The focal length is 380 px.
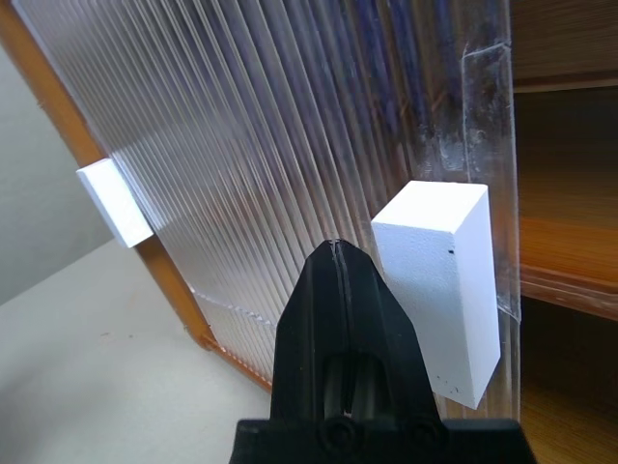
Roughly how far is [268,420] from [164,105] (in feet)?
0.486

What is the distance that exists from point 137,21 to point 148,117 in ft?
0.154

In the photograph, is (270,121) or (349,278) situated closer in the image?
(349,278)

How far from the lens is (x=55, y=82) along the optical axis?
0.233m

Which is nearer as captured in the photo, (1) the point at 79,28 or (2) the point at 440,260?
(2) the point at 440,260

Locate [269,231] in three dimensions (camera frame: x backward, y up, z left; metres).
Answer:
(-0.176, 0.000, 0.016)

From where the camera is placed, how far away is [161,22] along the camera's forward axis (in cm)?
13.7

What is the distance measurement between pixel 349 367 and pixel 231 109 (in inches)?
4.11

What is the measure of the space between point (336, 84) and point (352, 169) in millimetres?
27

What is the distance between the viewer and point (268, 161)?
15.2 centimetres

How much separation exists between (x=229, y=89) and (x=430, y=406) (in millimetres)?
116

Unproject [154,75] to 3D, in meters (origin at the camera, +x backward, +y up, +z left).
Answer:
(-0.162, 0.065, 0.063)

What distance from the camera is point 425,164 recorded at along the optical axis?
0.101m

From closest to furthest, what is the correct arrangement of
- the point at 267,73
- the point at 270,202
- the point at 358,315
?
the point at 358,315
the point at 267,73
the point at 270,202

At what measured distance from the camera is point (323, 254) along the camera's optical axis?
0.094 metres

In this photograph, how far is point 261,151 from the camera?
15.1 centimetres

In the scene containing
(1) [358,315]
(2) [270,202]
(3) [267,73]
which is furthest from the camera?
(2) [270,202]

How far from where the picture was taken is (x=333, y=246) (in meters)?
0.098

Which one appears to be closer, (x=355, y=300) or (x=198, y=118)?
(x=355, y=300)

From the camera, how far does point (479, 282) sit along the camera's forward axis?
93mm

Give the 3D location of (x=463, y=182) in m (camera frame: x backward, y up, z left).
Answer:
(-0.097, 0.012, -0.040)

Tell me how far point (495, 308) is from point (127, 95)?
181 mm

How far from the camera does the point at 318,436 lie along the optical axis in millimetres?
57
